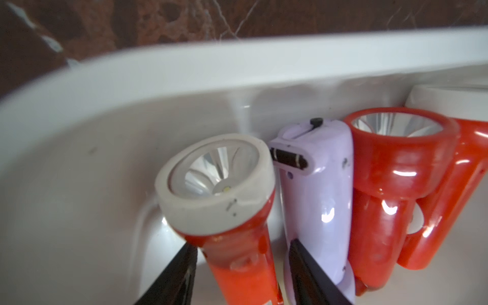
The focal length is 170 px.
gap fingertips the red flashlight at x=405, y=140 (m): 0.092
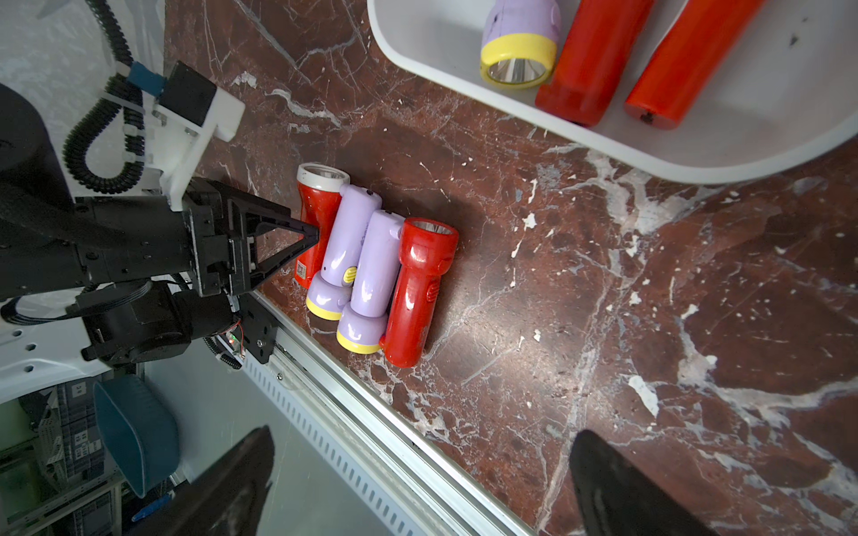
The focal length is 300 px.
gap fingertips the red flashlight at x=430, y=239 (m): 0.145
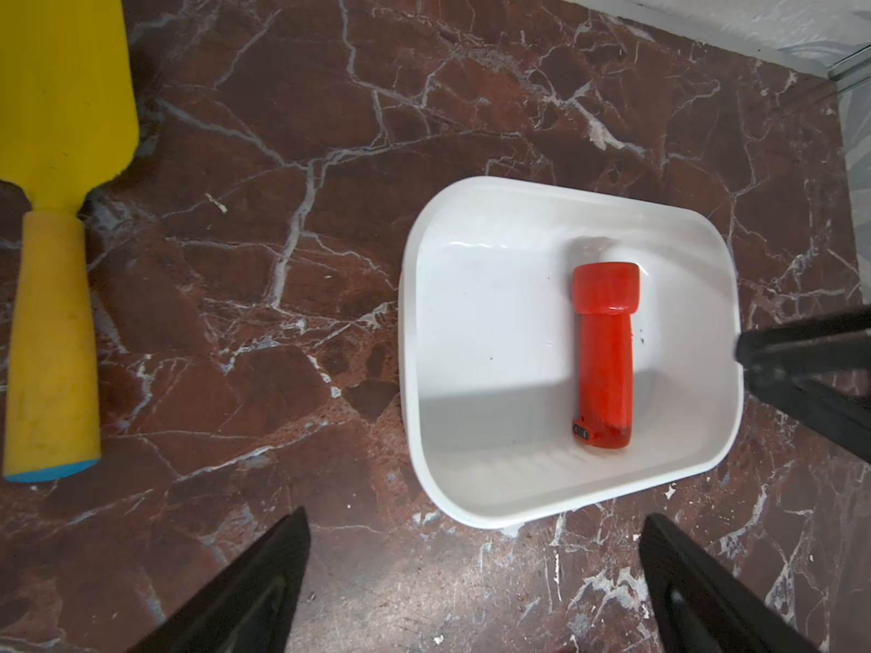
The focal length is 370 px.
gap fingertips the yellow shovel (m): 0.234
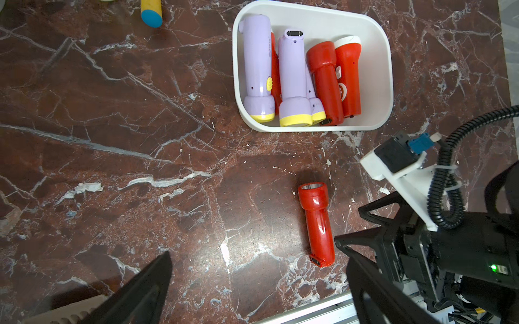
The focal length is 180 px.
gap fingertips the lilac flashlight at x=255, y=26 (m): 0.240
